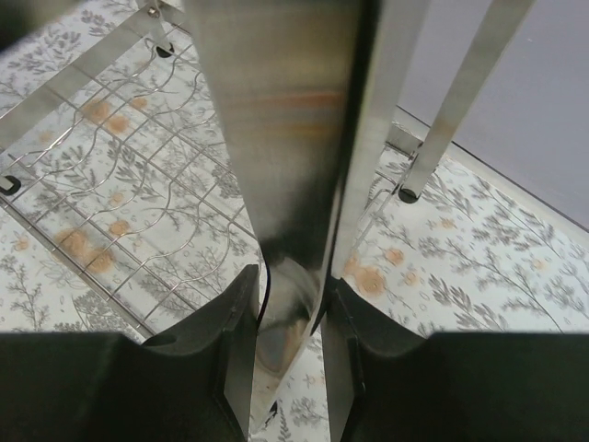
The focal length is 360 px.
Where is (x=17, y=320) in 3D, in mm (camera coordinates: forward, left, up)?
(356, 276, -95)

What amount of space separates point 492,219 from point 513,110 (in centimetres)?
11.9

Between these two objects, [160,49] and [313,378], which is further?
[160,49]

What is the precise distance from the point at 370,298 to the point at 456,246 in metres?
0.107

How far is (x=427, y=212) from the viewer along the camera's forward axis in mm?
390

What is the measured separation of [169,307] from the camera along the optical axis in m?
0.357

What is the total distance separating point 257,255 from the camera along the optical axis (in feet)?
1.233

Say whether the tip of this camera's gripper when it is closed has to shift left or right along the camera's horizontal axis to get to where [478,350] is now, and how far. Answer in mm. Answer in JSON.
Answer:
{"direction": "right", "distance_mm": 18}

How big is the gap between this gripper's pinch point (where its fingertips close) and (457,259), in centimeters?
27.7

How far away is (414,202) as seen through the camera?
1.293 ft

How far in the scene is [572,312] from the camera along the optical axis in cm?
34.4

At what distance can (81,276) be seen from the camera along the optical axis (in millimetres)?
372

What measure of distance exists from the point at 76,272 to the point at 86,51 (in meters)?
0.312

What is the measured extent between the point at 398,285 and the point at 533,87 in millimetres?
237

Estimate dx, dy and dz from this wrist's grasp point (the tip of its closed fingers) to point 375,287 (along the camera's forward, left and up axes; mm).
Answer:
(210, -81, -43)

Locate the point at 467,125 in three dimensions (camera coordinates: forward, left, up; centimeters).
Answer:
(42.7, -20.6, 11.8)

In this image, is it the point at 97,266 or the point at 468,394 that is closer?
the point at 468,394

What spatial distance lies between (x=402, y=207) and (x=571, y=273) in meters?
0.177

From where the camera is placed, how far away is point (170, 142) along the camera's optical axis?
0.435m

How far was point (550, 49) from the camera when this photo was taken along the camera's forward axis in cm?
31.7

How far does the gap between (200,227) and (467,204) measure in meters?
0.291

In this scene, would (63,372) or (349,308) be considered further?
(349,308)

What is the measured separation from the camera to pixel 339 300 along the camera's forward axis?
10.2 centimetres

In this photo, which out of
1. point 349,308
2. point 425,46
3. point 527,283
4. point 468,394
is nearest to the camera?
point 468,394

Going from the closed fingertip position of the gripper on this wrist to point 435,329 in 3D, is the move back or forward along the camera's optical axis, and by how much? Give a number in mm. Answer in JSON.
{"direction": "forward", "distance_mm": 193}

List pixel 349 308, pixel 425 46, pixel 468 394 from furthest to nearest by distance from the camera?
pixel 425 46
pixel 349 308
pixel 468 394

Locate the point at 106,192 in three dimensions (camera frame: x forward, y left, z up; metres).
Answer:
(0.410, 0.215, 0.037)
